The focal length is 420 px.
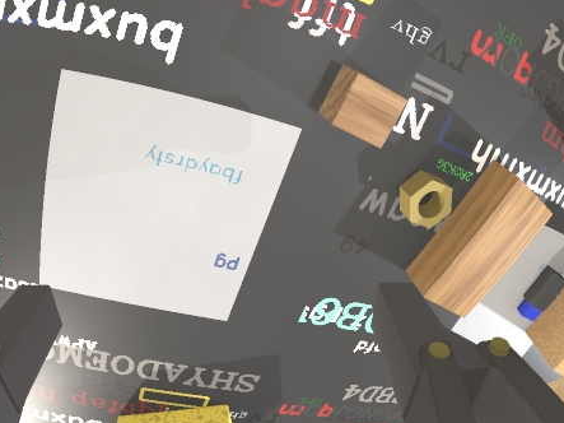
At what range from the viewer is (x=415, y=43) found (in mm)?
188

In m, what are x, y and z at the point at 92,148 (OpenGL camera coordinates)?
(-0.088, 0.031, -0.183)

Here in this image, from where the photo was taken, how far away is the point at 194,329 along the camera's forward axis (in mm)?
245

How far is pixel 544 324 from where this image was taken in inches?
11.85

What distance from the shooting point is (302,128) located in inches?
7.83

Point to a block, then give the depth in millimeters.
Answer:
[479, 241], 219 millimeters

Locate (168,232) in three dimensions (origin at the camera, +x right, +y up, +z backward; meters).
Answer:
(-0.058, -0.010, -0.212)

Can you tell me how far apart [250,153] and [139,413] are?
0.213 m

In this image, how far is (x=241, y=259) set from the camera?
0.227 metres

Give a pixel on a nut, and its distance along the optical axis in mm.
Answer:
(432, 207), 227 mm

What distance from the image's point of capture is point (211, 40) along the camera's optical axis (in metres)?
0.172

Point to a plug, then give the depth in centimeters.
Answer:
[541,293], 27.5 centimeters

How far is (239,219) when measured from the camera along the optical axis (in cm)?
21.6

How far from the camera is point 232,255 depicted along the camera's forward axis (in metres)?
0.225
